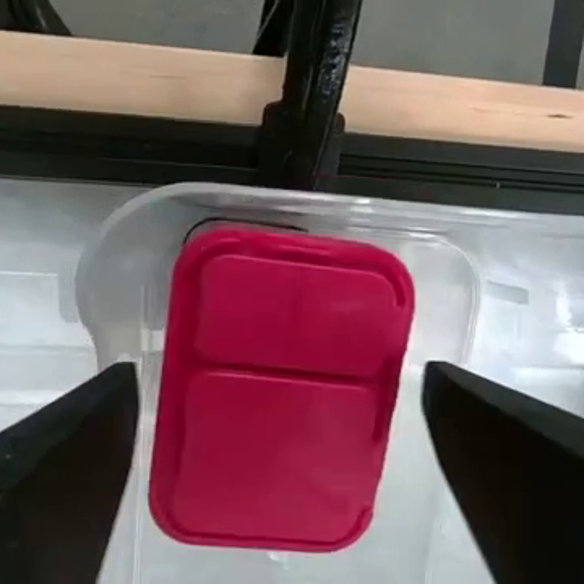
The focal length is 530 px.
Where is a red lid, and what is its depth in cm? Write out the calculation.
Pixel: (289, 300)
Opposite edges: (264, 547), (299, 234)
Apparent span = sqrt((299 - 264)^2 + (547 - 234)^2) = 315 px
Real span ≈ 6.5 cm
Distance = focal length * real span / apparent span = 530 * 6.5 / 315 = 10.9 cm
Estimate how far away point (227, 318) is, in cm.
10.2
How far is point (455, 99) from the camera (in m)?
0.18
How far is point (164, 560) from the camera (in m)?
0.20
